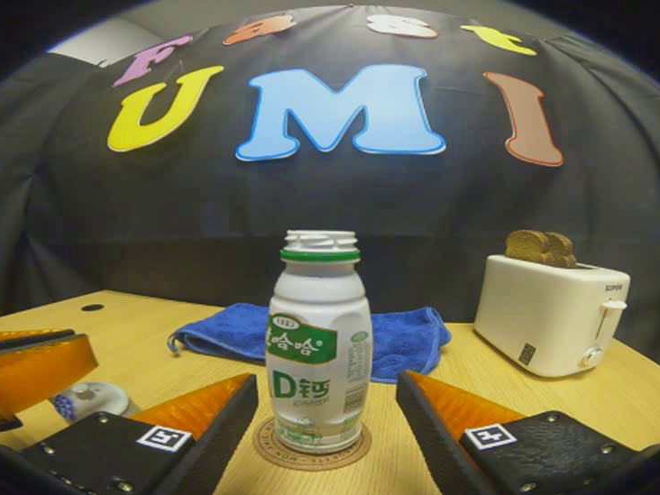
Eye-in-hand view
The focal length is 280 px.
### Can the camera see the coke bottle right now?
Nope.

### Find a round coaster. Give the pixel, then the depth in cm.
[314, 462], 12.9 cm

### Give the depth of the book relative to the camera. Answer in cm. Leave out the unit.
Book not found.

